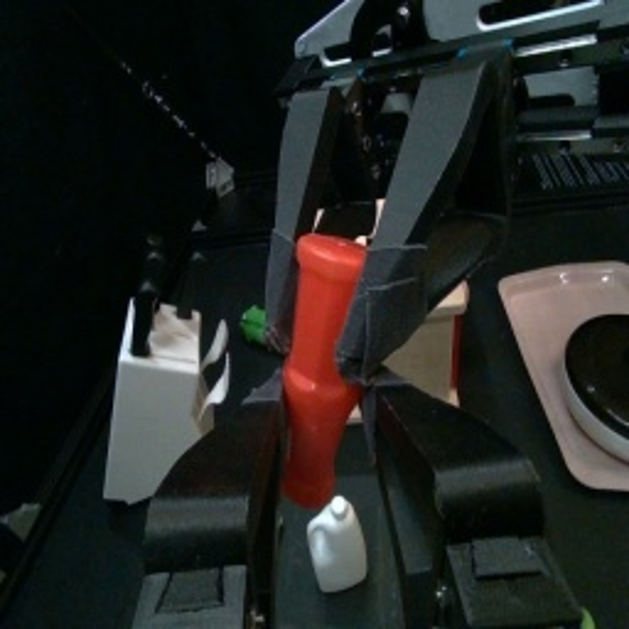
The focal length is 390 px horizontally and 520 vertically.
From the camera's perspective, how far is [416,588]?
0.099 meters

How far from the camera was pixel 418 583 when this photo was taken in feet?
0.324

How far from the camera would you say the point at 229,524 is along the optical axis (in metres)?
0.070

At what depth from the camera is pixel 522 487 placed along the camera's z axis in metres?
0.072

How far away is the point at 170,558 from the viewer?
69 millimetres

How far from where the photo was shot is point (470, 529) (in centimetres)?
7.1

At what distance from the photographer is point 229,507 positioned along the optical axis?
71 mm

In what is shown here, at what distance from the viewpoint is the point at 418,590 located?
0.098 metres

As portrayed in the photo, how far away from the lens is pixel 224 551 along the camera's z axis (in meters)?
0.069
